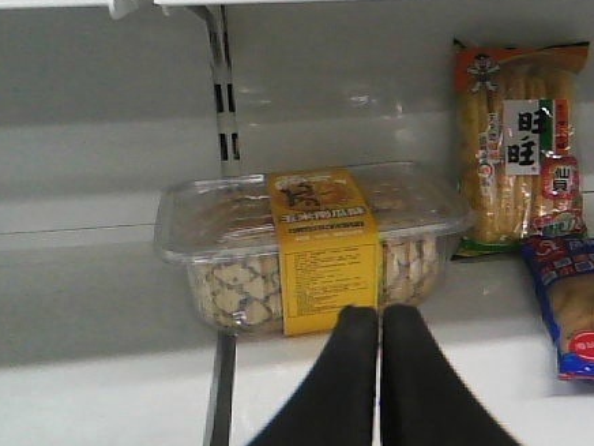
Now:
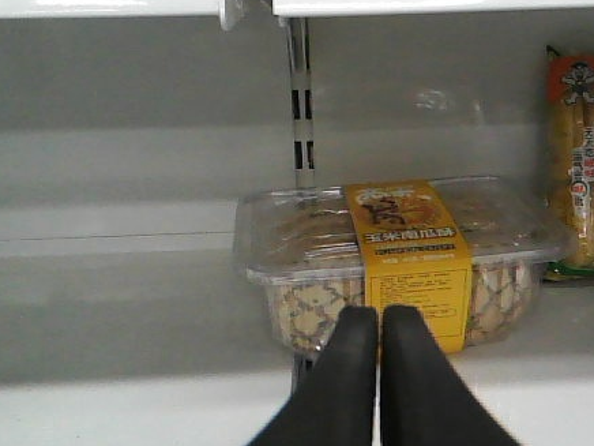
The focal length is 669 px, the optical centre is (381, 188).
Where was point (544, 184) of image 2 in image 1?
[456, 168]
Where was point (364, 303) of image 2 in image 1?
[281, 281]
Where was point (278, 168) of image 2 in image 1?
[203, 159]
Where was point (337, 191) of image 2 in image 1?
[259, 179]
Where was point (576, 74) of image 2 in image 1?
[480, 64]
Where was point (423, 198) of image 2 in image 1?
[338, 182]
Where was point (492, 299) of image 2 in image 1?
[402, 272]
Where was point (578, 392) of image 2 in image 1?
[479, 352]
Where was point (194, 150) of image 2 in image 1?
[118, 144]
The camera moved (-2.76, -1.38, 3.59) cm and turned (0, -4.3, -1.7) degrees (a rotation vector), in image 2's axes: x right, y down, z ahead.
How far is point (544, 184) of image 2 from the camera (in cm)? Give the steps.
Match in image 1: (456, 168)
Lens distortion: small
Corrected for the turn = (456, 168) rotated by (0, 4.3, 1.7) degrees = (508, 171)
Shift in x = 508 - 544 = -36 px
Pixels from centre = 508 - 381 = 127 px
Depth = (focal length × move right - pixels from centre × move ahead) / shift = (669 × (-2.76) - 127 × 3.59) / (-36) = (-1846.44 - 455.93) / (-36) = -2302.37 / (-36) = 64.0 cm
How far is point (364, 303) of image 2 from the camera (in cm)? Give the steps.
Match in image 1: (281, 281)
Lens distortion: small
Corrected for the turn = (281, 281) rotated by (0, 4.3, 1.7) degrees = (329, 278)
Shift in x = 329 - 364 = -35 px
Pixels from centre = 329 - 381 = -52 px
Depth = (focal length × move right - pixels from centre × move ahead) / shift = (669 × (-2.76) - (-52) × 3.59) / (-35) = (-1846.44 - (-186.68)) / (-35) = -1659.76 / (-35) = 47.4 cm
